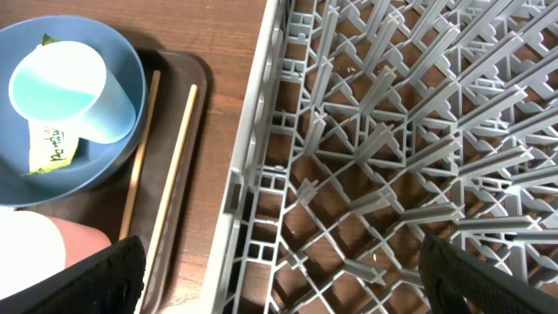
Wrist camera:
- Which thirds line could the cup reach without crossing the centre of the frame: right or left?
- left
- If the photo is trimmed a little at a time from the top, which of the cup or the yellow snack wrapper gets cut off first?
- the cup
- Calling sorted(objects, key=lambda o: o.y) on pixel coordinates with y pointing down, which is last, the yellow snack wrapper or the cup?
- the yellow snack wrapper
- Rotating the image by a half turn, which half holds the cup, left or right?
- right
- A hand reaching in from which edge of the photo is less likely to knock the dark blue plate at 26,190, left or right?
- right
